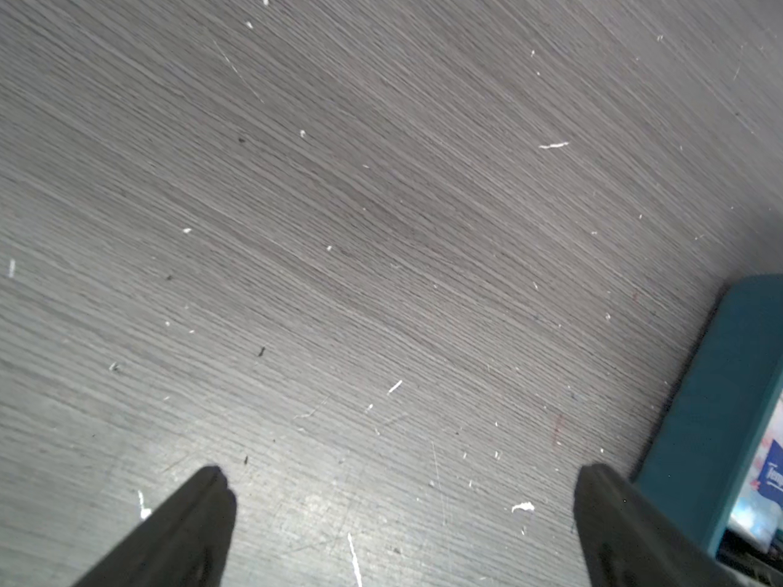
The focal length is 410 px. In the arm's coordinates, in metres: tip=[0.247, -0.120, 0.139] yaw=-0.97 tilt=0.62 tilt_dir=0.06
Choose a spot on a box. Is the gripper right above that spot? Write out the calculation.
Box: pixel (721, 400)
Spot straight below the gripper: (310, 374)
Error right in the picture ≈ 0.246 m
Error up in the picture ≈ -0.025 m
Picture right, in the arm's axes = (cos(yaw), sin(yaw)) = (cos(-0.97), sin(-0.97)) = (0.565, -0.825)
Picture up, in the arm's axes = (-sin(yaw), cos(yaw)) = (0.825, 0.565)
Move = error right * picture right + error up * picture up = 0.246 * (0.565, -0.825) + (-0.025) * (0.825, 0.565) = (0.118, -0.217) m
Goal = tip + move = (0.247, -0.120) + (0.118, -0.217) = (0.365, -0.337) m
Distance to move = sqrt(0.118^2 + (-0.217)^2) = 0.247 m
Lined up (within 0.02 m)? 0.247 >= 0.02, so no
